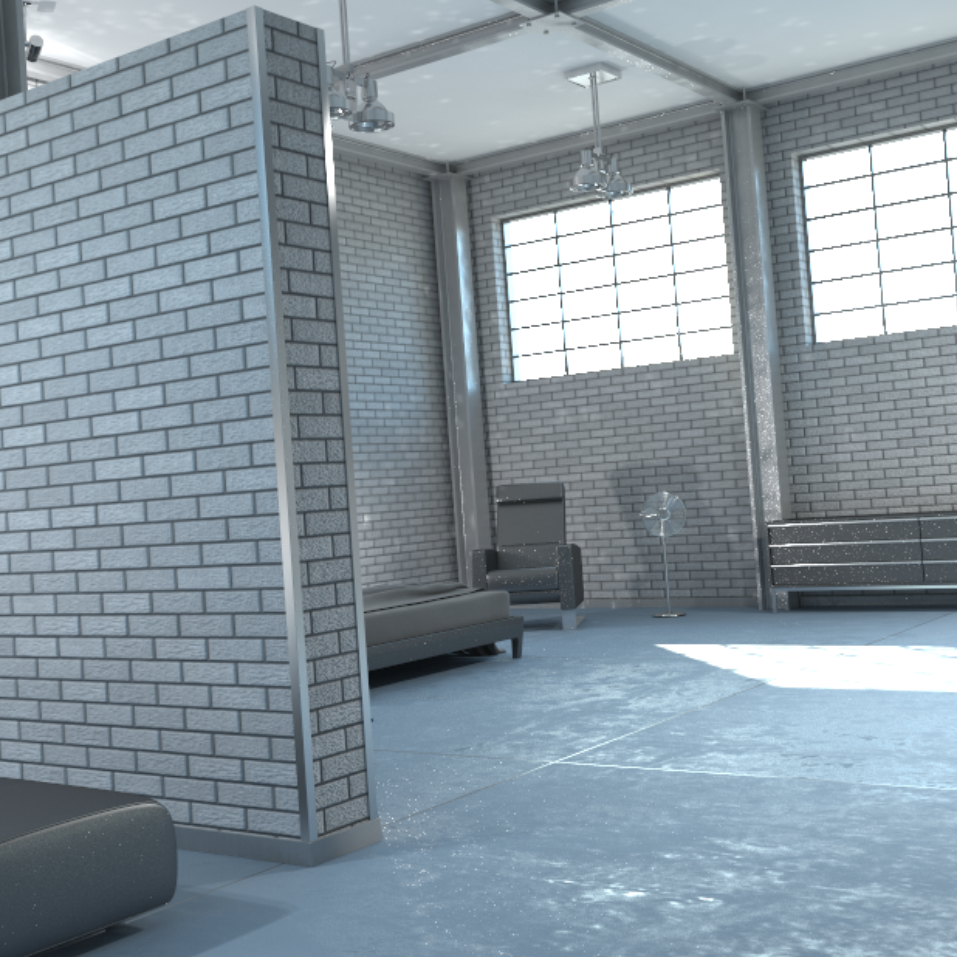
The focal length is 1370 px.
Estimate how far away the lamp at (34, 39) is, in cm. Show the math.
Edge pixels: (30, 1), (33, 63)
Real span: about 35.4 cm
Span in the image = sqrt((33 - 30)^2 + (63 - 1)^2) = 62 px
Distance from the camera = focal length * real span / span in the image = 1370 * 35.4 / 62 = 782.2 cm
